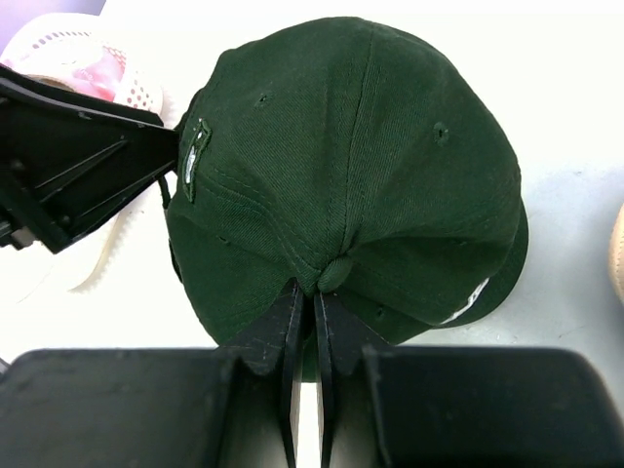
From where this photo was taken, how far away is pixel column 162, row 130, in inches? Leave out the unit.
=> 7.7
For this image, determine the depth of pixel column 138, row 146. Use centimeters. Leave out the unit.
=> 19.0
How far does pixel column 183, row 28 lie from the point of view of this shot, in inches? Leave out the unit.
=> 20.9
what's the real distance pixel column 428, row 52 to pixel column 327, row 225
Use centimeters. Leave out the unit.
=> 8.2
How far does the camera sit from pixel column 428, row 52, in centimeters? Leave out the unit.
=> 14.7
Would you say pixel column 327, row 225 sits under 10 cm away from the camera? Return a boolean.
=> false
